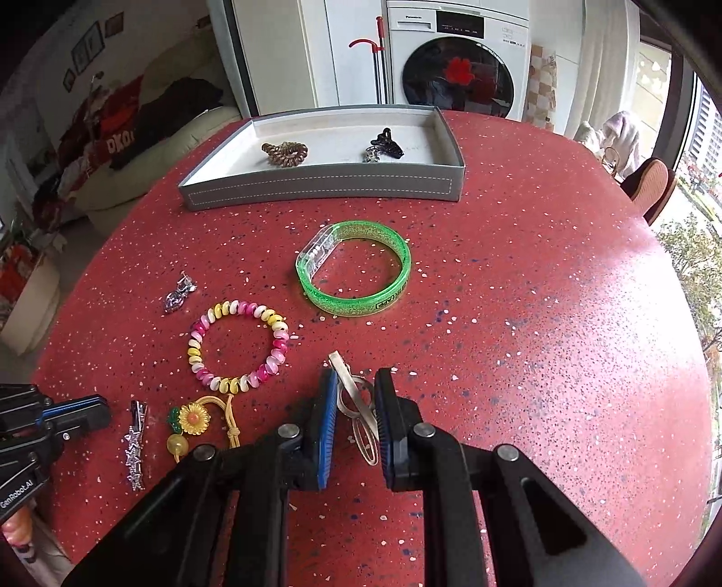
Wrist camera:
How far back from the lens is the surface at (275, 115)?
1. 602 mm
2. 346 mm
2

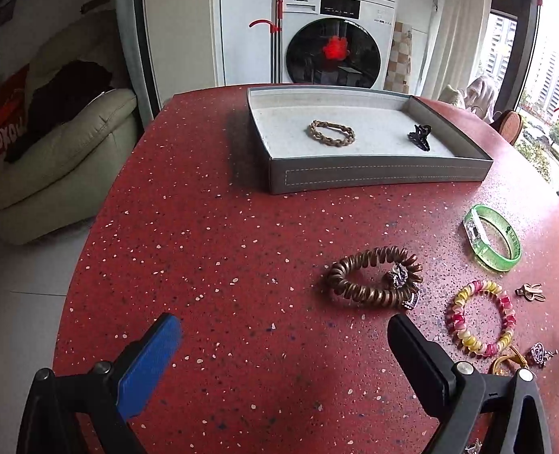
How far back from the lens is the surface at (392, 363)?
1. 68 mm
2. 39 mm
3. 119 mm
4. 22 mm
3

